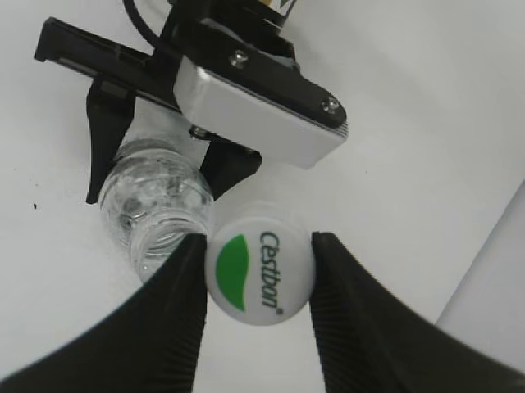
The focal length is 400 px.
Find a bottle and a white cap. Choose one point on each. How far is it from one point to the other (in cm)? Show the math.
Bottle: pixel (156, 200), depth ≈ 18.8 cm
White cap: pixel (259, 255), depth ≈ 9.8 cm
Difference in the image plane ≈ 5.0 cm
Depth difference = 18.8 - 9.8 = 9.0 cm
Straight-line distance = √(difference in the image plane² + depth difference²) = √(5.0² + 9.0²) = 10.3 cm
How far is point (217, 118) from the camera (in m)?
0.148
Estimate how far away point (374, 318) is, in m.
0.076
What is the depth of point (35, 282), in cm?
28.9
